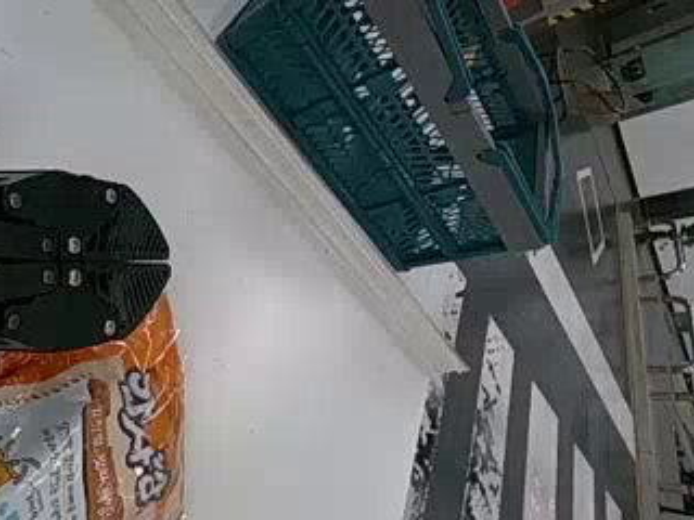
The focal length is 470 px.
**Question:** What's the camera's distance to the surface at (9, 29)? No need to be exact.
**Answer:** Approximately 9 inches

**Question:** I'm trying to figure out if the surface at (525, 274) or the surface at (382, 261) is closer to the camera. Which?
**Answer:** The surface at (382, 261)

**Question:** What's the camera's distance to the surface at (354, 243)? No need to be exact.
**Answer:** Approximately 16 inches

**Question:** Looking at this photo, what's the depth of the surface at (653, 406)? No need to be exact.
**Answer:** Approximately 246 inches

